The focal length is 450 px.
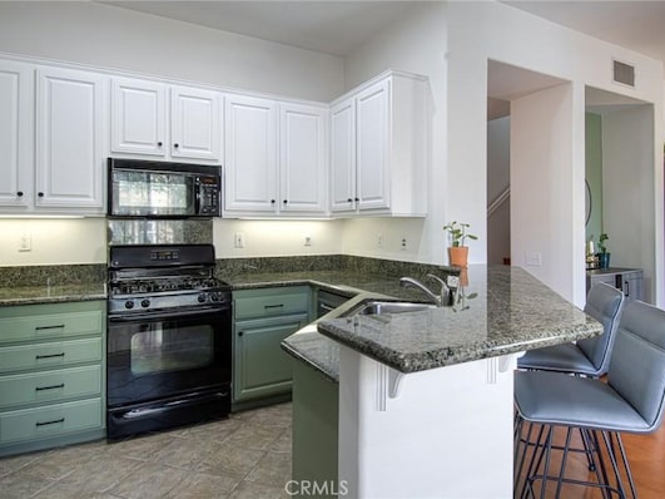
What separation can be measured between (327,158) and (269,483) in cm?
248

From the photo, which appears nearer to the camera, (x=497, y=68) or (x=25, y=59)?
(x=25, y=59)

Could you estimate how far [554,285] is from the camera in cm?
380

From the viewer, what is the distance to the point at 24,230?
2.97 meters

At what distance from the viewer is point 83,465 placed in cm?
242

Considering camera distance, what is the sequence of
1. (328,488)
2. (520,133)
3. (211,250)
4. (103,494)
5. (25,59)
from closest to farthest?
(328,488)
(103,494)
(25,59)
(211,250)
(520,133)

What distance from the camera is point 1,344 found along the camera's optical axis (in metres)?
2.41

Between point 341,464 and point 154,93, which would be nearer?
point 341,464

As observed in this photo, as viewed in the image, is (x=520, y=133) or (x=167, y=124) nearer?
(x=167, y=124)

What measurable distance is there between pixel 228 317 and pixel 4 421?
1357 millimetres

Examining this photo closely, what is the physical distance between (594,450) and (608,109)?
3855mm

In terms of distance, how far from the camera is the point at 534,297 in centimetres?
167

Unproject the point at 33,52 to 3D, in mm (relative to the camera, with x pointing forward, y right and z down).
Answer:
(2973, -2033, -1339)

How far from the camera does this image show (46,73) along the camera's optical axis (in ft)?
9.03

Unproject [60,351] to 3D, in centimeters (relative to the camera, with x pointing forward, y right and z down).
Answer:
(255, -158, 59)

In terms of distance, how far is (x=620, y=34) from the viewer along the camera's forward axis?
3801mm

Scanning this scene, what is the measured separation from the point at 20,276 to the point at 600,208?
5492 mm

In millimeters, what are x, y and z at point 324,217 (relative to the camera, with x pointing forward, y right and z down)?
(3787, -66, -271)

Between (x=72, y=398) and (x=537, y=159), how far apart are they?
399 centimetres

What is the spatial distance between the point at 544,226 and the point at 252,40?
2949mm

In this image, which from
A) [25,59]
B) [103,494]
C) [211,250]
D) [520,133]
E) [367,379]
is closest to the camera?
[367,379]

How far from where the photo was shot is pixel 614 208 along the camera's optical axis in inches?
191

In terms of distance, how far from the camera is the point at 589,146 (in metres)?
5.13
